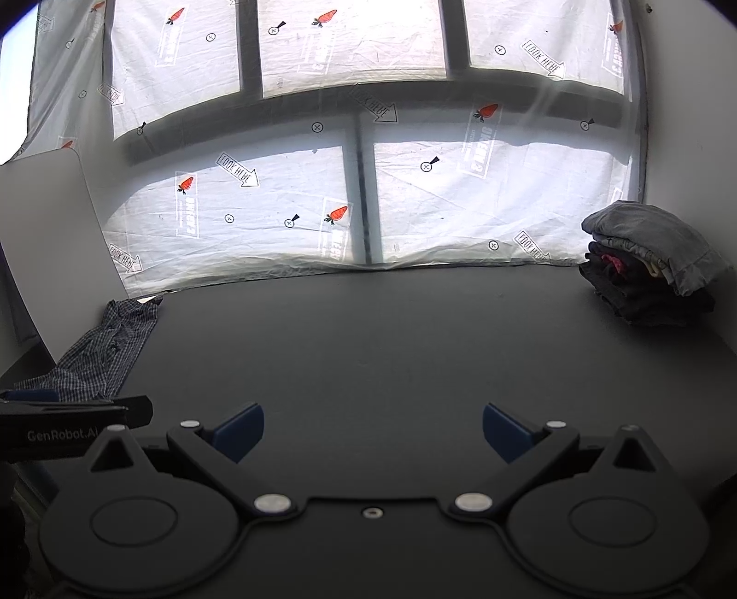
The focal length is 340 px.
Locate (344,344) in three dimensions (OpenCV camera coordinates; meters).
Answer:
(-0.061, 0.047, 0.646)

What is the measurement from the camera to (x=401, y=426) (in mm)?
464

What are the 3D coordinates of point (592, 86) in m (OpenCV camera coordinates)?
(0.586, -0.634, 0.634)

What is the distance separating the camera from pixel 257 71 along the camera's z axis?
0.682 m

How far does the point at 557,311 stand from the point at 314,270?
25.69 inches

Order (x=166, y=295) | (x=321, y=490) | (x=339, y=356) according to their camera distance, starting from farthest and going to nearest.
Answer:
(x=166, y=295) > (x=339, y=356) > (x=321, y=490)

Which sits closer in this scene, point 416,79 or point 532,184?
point 416,79

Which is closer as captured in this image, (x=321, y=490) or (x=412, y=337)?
(x=321, y=490)

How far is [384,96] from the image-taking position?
71.5 cm

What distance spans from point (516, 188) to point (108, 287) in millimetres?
1211

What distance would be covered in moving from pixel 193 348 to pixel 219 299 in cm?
23.9

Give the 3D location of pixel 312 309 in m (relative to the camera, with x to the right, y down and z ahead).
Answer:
(-0.146, -0.024, 0.780)

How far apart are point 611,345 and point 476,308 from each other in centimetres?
30.9

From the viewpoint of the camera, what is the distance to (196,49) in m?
0.638

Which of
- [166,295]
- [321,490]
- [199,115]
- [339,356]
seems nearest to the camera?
[321,490]

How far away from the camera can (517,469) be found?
0.215ft

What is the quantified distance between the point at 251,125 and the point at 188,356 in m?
0.600

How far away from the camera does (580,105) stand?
0.668 meters

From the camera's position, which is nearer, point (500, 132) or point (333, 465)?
point (333, 465)

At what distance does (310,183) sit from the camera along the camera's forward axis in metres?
0.840

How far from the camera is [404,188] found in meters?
0.839

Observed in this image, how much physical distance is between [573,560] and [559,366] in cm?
58.4

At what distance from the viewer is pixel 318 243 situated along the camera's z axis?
939mm
